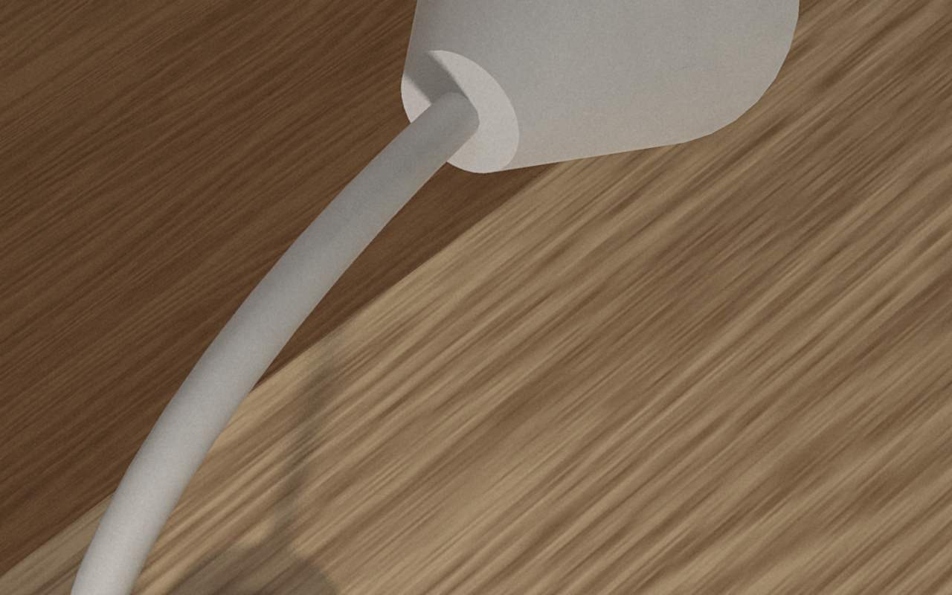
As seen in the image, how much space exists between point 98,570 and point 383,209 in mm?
113

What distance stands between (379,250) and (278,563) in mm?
838

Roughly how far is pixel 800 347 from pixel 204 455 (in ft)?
1.652

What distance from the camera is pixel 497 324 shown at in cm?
66.4

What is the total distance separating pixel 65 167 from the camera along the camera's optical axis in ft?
4.801

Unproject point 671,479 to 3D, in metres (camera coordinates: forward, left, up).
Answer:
(0.635, -0.125, -0.116)

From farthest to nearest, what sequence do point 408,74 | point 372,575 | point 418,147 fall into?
point 372,575 → point 408,74 → point 418,147

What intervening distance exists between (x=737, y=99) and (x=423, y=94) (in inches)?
4.23

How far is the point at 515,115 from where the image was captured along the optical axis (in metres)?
0.272

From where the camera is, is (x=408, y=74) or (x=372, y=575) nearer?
(x=408, y=74)

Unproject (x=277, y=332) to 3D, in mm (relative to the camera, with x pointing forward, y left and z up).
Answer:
(239, 48, -9)

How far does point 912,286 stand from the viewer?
67.0 centimetres

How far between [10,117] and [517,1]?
1418 mm

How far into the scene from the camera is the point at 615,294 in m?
0.669

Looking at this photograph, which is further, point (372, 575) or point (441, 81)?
point (372, 575)

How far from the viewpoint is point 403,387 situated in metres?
0.652

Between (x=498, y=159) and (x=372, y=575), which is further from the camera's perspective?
(x=372, y=575)

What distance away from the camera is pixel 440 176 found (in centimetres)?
145.8

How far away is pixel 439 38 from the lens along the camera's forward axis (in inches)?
10.78

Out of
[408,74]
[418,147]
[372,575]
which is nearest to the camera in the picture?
[418,147]

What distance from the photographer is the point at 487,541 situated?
625 millimetres

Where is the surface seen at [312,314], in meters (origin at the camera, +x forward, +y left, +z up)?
(1.400, 0.231, -0.025)

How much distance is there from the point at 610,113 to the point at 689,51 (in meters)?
0.029
